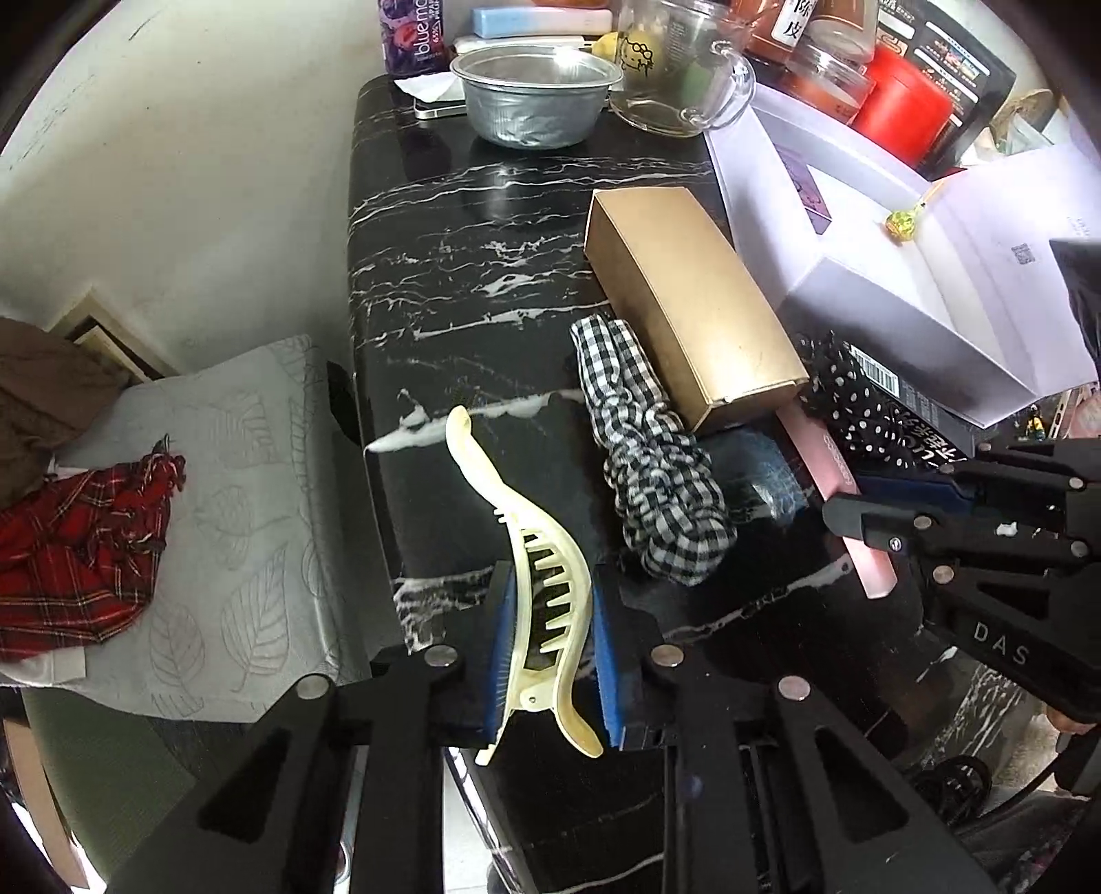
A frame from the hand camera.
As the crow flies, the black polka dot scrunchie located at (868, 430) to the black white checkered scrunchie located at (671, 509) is 10 cm.
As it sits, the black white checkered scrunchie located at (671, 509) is 3 cm tall.
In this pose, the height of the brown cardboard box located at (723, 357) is 4 cm.
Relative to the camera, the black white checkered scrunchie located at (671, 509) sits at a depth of 11 cm.
